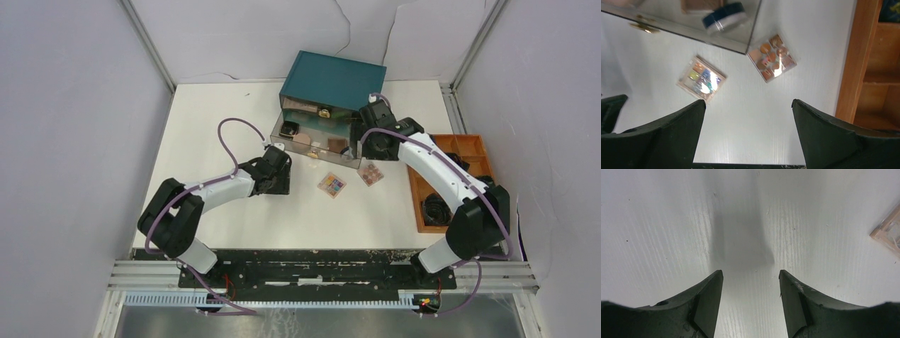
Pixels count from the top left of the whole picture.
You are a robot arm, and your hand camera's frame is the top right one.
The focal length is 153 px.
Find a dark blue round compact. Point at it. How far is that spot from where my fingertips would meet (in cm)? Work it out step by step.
Where the fingertips would meet: at (748, 102), depth ≈ 15.0 cm
Dark blue round compact: at (724, 17), depth ≈ 19.4 cm
Ahead = object depth - fingertip depth = 19.4 - 15.0 = 4.4 cm
Right of the fingertips ≈ -3.1 cm
Down from the fingertips ≈ -10.3 cm
Straight-line distance = √(ahead² + right² + down²) = √(4.4² + (-3.1)² + (-10.3)²) = 11.6 cm
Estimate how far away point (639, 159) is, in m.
0.062
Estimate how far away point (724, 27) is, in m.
0.201
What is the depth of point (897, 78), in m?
0.251
